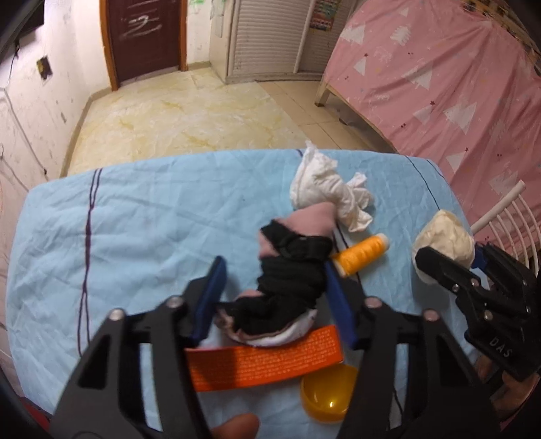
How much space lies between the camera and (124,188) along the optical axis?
0.465ft

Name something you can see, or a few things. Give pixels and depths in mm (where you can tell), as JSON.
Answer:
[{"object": "yellow cup", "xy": [328, 395]}, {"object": "white tissue wad", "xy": [331, 192], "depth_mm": 144}, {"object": "orange thread spool", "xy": [362, 253]}, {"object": "orange box", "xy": [264, 361], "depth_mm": 85}]

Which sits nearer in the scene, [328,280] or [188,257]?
[328,280]

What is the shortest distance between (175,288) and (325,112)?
6.189 feet

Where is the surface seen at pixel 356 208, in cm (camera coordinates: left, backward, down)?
(-6.3, -15.0, -0.3)

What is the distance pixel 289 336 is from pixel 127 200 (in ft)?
0.498

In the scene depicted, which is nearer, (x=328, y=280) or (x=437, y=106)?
(x=328, y=280)

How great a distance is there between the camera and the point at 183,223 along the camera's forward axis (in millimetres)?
138

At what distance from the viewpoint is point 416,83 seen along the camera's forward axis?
88.3 centimetres

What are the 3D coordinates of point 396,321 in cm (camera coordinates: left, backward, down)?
(-4.7, -6.1, 4.2)

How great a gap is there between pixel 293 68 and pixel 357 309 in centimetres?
235.2

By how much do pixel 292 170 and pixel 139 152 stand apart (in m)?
1.324

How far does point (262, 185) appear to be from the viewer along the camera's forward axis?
0.167 m

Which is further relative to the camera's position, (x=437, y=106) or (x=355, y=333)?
(x=437, y=106)

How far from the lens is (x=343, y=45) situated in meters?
1.143

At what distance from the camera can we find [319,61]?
1856 millimetres

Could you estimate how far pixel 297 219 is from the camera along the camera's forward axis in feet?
0.407

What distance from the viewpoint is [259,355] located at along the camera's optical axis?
0.086 metres
